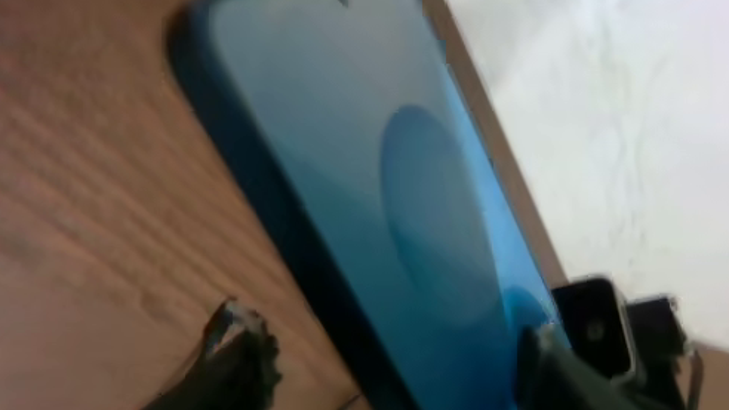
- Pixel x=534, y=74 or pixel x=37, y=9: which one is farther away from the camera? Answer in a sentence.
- I think pixel x=534, y=74.
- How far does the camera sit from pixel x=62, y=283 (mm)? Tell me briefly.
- Maybe 265 mm.
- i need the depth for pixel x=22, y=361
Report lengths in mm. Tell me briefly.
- Around 261 mm.
